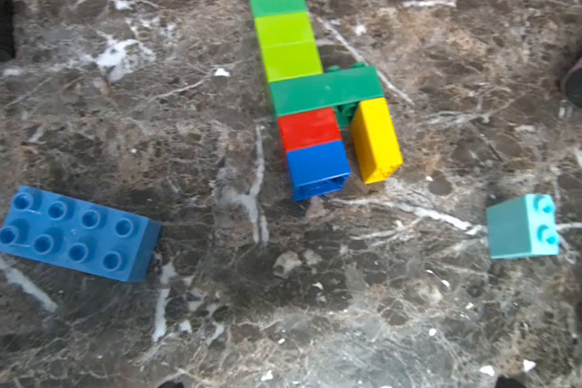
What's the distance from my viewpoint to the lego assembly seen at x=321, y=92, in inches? about 7.0 inches
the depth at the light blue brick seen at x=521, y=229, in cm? about 18.1 centimetres
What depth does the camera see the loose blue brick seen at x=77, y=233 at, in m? about 0.158 metres
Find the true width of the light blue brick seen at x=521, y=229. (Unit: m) about 0.039 metres
